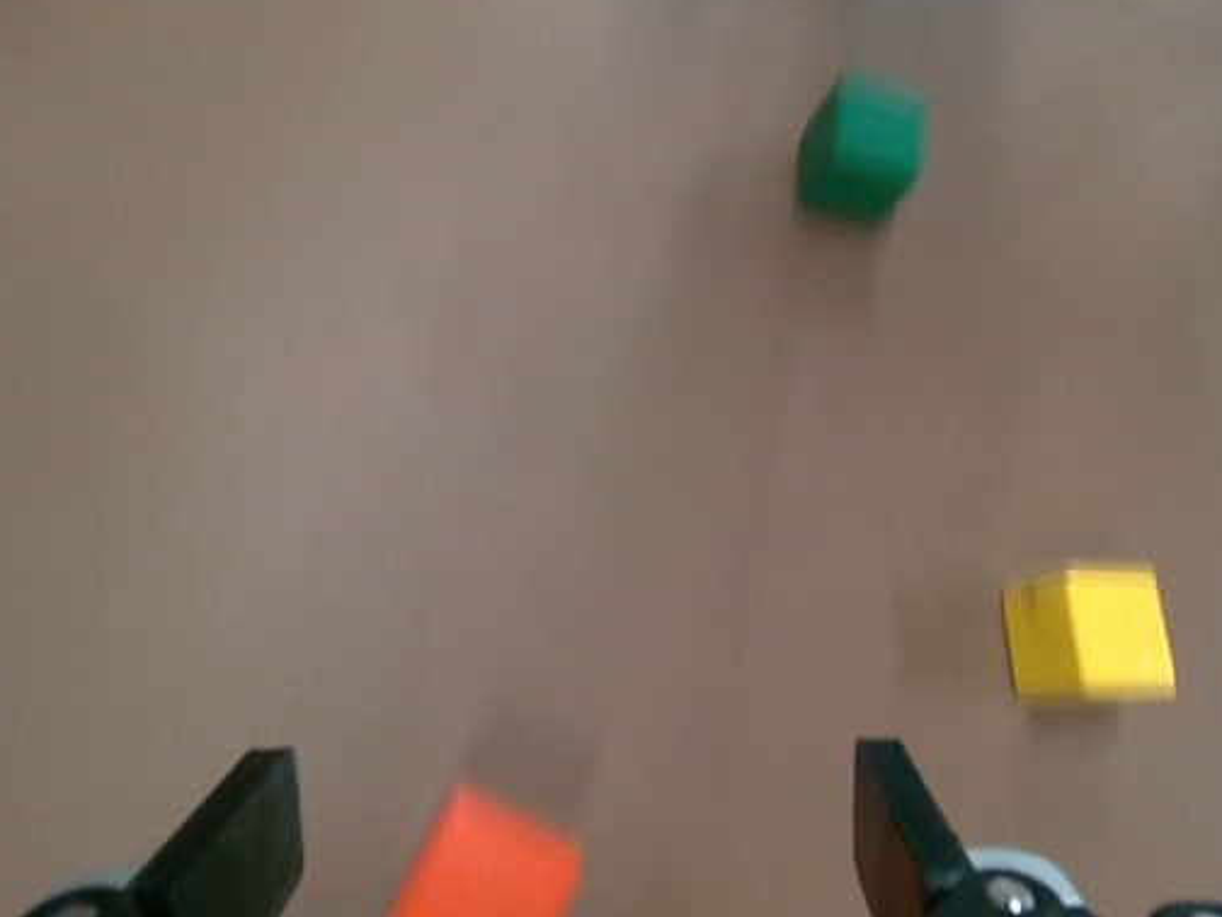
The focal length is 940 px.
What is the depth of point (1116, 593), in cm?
41.7
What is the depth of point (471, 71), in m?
0.49
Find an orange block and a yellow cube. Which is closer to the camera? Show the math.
Orange block: pixel (478, 910), depth: about 30.7 cm
Yellow cube: pixel (1082, 624), depth: about 40.9 cm
Compare the depths: 30.7 < 40.9
Closer to the camera: orange block
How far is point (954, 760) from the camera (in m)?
0.42
